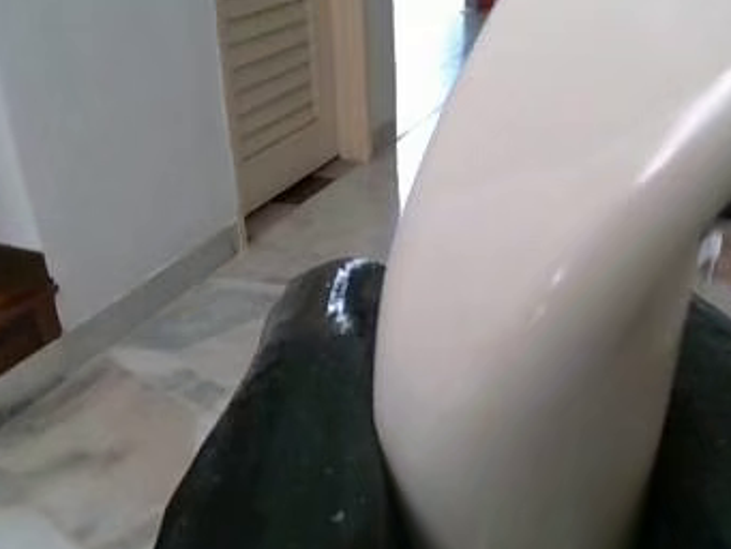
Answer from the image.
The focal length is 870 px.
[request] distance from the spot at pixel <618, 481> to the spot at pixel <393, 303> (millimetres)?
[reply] Approx. 20 millimetres
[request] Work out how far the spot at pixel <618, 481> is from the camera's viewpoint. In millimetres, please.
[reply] Approx. 59 millimetres
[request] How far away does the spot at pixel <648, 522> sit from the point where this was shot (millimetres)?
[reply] Approx. 64 millimetres
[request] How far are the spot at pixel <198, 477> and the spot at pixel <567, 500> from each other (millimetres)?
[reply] Approx. 26 millimetres
